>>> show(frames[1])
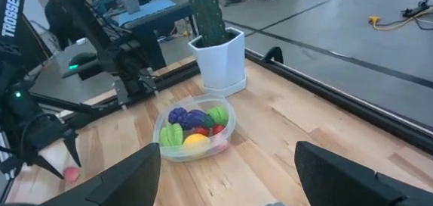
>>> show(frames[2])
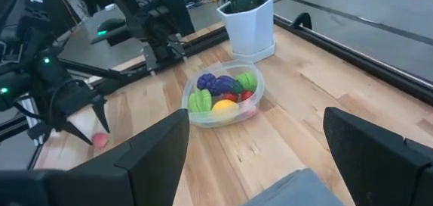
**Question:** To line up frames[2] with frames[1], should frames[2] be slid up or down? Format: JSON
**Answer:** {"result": "down"}

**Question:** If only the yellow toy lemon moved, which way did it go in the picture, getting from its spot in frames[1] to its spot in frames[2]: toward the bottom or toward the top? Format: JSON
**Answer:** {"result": "toward the top"}

